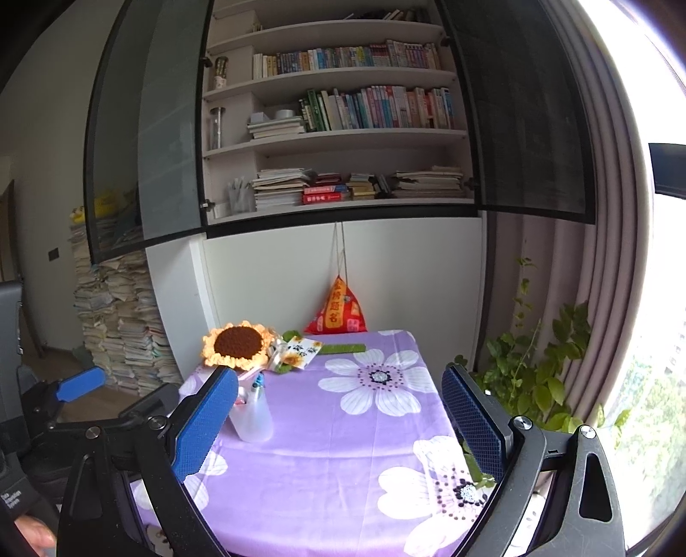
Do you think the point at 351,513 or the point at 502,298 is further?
the point at 502,298

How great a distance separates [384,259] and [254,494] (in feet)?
2.610

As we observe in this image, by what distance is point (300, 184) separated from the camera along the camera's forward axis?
0.884 metres

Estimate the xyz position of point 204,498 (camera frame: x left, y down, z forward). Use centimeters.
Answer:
(20.5, 31.0, 26.8)

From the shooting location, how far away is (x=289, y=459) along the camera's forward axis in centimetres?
35.9

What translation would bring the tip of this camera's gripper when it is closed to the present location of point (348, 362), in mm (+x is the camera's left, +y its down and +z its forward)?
(-18, 132, 499)

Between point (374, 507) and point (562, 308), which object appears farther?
point (562, 308)

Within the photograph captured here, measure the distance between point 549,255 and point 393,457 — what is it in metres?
0.687

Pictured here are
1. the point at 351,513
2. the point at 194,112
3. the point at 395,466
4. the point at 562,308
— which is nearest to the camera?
the point at 351,513

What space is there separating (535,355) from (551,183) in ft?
1.574

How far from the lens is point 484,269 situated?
0.921 meters

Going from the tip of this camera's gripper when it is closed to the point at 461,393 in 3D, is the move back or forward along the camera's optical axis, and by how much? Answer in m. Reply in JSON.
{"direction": "back", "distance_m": 0.036}

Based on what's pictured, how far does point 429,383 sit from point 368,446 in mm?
208

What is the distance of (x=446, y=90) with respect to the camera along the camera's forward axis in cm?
81.3

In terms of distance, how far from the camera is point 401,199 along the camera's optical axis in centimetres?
86.4

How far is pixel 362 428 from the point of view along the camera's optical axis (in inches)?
16.57

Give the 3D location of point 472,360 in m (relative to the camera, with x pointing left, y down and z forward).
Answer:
(-0.590, 0.305, 1.052)

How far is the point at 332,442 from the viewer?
15.57 inches

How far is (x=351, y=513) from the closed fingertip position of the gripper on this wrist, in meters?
0.291

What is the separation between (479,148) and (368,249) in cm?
57.9

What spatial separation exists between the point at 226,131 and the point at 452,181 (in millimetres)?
917

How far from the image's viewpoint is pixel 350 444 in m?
0.388

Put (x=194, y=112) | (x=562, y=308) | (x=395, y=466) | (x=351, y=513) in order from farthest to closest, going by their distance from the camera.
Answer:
(x=194, y=112)
(x=562, y=308)
(x=395, y=466)
(x=351, y=513)

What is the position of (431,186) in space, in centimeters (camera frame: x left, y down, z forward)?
(-35.8, -42.1, 94.2)

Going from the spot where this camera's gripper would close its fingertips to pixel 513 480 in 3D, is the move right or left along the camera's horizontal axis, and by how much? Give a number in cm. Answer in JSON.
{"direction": "right", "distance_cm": 4.5}

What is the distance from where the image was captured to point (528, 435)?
6.1 centimetres

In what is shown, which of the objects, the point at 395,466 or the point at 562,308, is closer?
the point at 395,466
